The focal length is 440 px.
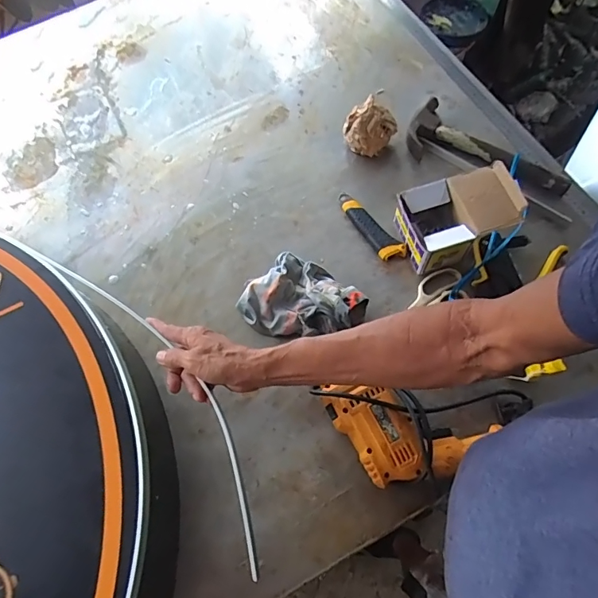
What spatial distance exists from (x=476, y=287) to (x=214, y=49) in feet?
2.378

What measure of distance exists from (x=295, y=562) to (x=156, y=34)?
3.396 feet

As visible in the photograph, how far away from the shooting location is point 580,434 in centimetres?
27.2

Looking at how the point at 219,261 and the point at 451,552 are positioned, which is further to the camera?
the point at 219,261

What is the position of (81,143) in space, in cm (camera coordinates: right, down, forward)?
(-42.5, -30.4, 86.9)

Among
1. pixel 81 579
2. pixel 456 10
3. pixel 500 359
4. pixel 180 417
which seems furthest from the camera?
pixel 456 10

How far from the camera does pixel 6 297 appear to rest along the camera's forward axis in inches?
22.72

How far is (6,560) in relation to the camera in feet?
1.517

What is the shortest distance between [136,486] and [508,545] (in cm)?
37.7

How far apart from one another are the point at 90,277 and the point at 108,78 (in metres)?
0.454

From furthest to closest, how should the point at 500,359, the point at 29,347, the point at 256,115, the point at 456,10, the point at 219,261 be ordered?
the point at 456,10 > the point at 256,115 > the point at 219,261 > the point at 29,347 > the point at 500,359

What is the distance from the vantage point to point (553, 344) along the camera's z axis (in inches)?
13.55

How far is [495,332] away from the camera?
388mm

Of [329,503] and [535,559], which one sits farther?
[329,503]

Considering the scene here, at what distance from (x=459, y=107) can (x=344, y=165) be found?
24.4 cm

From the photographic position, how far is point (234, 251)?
75.2 centimetres

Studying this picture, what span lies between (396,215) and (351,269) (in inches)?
4.58

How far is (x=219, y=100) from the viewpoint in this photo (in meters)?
0.888

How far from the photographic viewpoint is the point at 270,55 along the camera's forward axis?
0.930 meters

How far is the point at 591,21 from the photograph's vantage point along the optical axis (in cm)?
181.5

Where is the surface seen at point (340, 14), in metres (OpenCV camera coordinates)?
(0.088, -0.602, 0.941)

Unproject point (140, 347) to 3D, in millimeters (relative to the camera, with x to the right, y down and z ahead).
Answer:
(-249, 77, 698)

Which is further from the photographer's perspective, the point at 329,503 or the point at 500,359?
the point at 329,503
